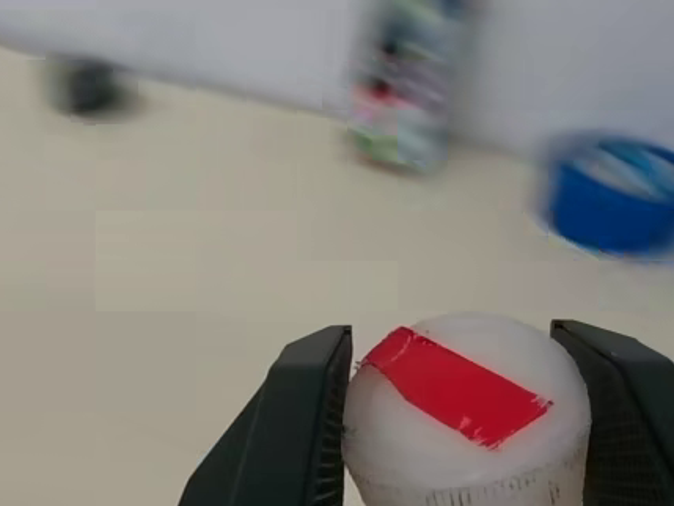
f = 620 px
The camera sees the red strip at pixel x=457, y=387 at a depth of 8.1 cm.
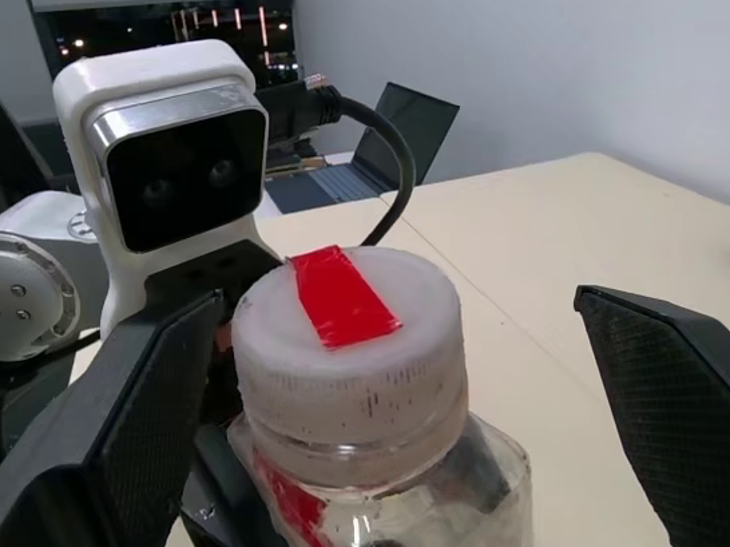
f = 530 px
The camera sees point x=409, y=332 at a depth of 8.5 cm.
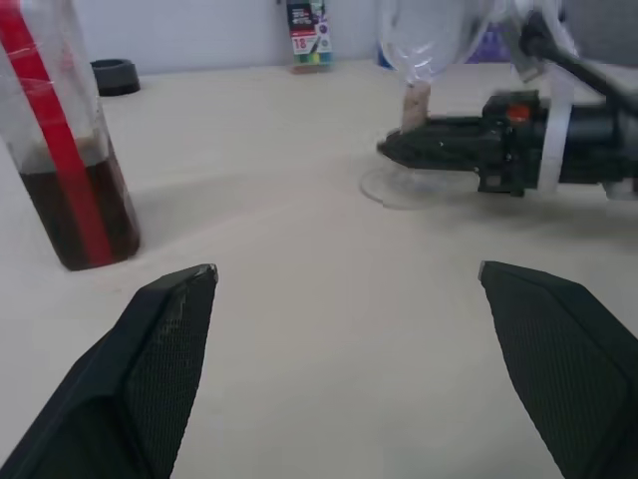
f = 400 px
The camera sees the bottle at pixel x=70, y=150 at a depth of 19.1 cm.
